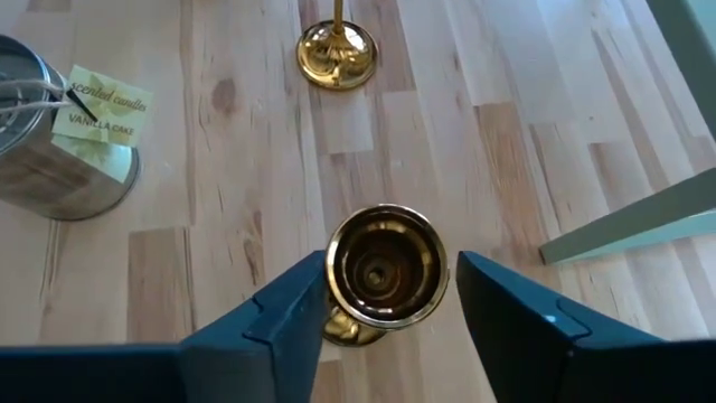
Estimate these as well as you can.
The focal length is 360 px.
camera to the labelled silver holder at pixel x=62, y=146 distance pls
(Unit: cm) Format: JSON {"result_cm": 18.6}
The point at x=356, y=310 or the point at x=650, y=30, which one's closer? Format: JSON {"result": "point at x=356, y=310"}
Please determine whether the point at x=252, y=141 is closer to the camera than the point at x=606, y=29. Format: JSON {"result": true}
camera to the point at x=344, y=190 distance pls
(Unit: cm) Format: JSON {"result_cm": 26.8}
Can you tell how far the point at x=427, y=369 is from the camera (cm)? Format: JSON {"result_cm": 23.8}
